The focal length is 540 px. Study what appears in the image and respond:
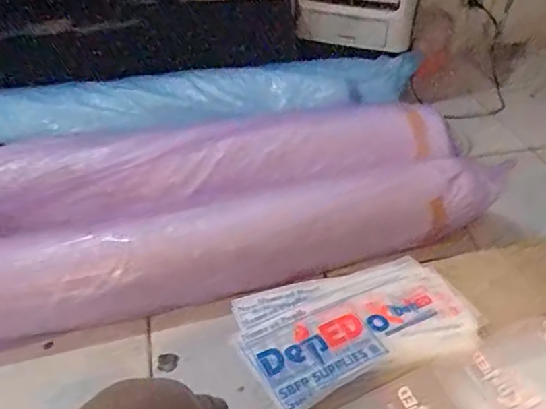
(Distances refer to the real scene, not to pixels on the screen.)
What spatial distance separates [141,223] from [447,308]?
0.692m

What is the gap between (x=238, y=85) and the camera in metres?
1.486

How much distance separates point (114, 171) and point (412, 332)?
83.5cm

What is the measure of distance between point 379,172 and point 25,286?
29.14 inches

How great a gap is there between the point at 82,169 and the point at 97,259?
0.273 meters

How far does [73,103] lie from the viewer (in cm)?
132.6

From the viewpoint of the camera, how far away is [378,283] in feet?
2.166

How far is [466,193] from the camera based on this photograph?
1.251 metres

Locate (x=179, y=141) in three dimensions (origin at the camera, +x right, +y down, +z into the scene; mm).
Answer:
(-218, -147, 1297)

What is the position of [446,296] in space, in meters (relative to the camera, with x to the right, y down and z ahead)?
(0.214, 0.114, 0.649)

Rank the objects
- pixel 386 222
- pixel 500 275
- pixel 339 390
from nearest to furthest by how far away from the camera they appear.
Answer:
1. pixel 339 390
2. pixel 500 275
3. pixel 386 222

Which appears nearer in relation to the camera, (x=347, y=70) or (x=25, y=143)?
(x=25, y=143)

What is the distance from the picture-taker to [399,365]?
0.571 m

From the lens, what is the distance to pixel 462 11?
2061 mm

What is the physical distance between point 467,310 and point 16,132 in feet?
3.697

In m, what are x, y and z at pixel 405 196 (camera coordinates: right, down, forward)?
(0.297, -0.018, 1.196)

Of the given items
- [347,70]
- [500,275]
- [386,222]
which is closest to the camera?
[500,275]

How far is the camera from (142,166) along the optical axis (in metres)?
1.250

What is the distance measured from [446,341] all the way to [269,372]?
206mm

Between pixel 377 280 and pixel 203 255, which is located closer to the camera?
pixel 377 280

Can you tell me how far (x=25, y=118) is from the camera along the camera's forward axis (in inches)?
51.12

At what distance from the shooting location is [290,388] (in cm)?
54.4

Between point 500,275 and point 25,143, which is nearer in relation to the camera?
point 500,275
